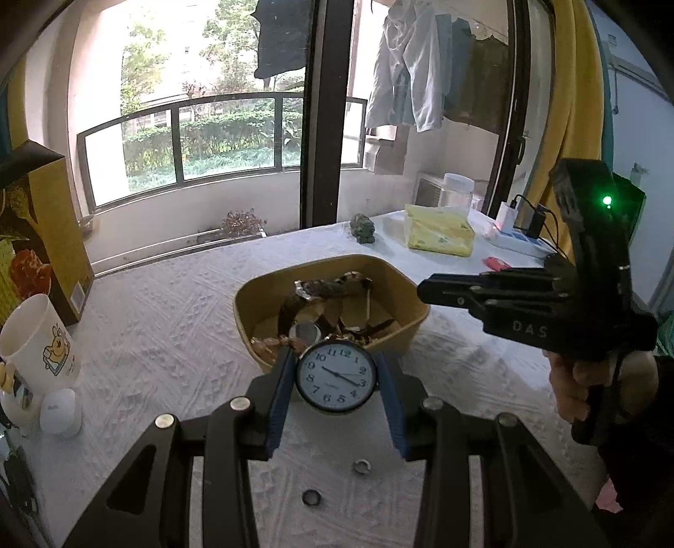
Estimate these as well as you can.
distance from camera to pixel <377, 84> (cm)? 118.1 centimetres
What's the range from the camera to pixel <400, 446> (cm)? 7.1 centimetres
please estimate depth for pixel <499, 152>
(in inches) 31.3 inches
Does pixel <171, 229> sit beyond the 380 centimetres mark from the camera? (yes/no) no
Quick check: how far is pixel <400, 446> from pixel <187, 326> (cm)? 25.8 centimetres
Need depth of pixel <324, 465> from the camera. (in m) 0.158 metres
